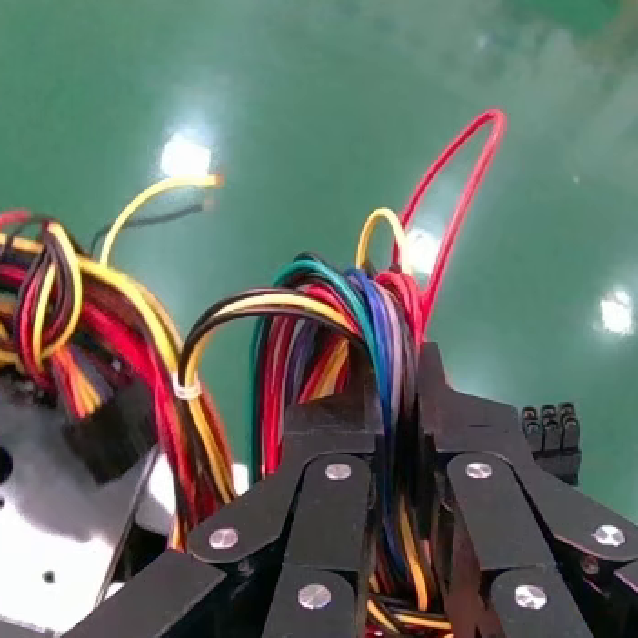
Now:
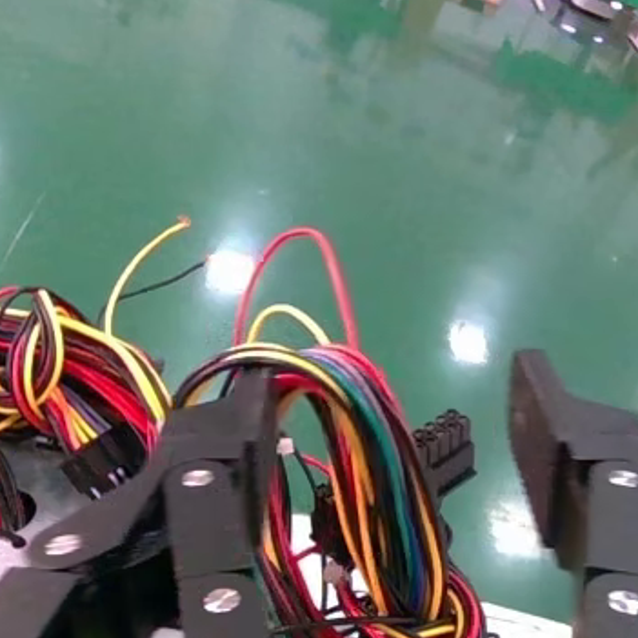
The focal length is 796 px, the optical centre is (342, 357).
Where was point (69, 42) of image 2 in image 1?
out of view
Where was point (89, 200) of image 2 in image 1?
[37, 74]
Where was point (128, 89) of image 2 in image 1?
out of view
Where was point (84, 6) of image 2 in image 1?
out of view
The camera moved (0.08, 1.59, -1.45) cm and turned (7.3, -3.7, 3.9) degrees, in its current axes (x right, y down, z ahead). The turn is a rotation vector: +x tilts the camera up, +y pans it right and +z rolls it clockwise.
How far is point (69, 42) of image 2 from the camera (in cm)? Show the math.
Same point in image 1: out of view, so can't triangulate
Depth ~ 261.0 cm
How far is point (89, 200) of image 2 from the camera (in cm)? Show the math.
Same point in image 1: (37, 74)
Lens distortion: small
Corrected for the turn = (37, 74) rotated by (-7.3, 3.7, -3.9) degrees = (90, 207)
Shift in y = 207 - 200 = 7 px, too small to triangulate
Depth ~ 205.8 cm
